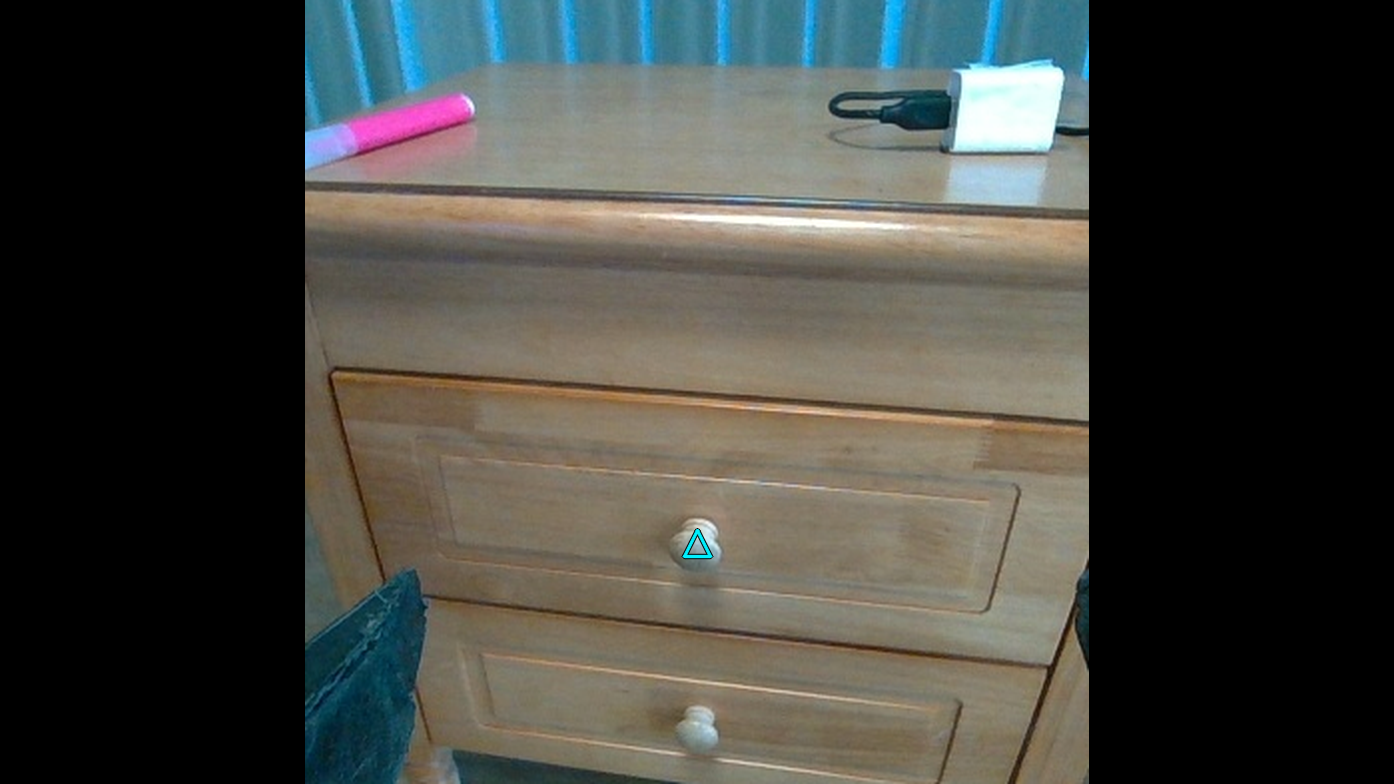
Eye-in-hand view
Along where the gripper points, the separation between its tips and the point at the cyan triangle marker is 23.0 cm.
